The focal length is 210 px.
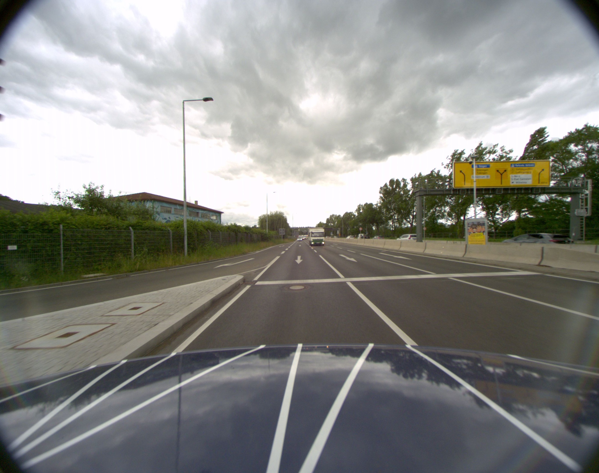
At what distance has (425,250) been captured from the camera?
15.3m

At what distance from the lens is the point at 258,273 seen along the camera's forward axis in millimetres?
9916

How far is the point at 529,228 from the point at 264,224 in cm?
6721

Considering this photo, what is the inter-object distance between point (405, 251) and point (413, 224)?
169 ft

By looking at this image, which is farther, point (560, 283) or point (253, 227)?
point (253, 227)

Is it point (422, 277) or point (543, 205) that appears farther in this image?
point (543, 205)

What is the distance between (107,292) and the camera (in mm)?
7513

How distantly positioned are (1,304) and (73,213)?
29.1 ft

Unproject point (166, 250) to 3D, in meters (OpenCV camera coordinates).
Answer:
(-8.55, 0.74, 13.36)

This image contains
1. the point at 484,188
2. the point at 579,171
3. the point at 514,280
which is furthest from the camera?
the point at 579,171

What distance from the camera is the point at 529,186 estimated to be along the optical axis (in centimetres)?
1991

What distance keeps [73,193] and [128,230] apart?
577cm

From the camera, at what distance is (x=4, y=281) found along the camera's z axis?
7982 millimetres

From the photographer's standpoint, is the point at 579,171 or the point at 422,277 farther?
the point at 579,171

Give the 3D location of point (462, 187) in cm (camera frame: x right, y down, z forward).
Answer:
(1535, -485, 1993)

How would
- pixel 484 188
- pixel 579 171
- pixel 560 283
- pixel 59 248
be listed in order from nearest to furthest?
pixel 560 283, pixel 59 248, pixel 484 188, pixel 579 171

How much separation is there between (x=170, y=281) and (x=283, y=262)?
6.49 metres

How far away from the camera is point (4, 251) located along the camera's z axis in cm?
834

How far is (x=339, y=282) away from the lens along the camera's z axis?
28.5ft

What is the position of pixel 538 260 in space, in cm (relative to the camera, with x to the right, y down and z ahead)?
(930, 84, 823)

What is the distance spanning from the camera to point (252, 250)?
24.5m

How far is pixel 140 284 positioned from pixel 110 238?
460 cm

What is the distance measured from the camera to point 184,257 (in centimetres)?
1517
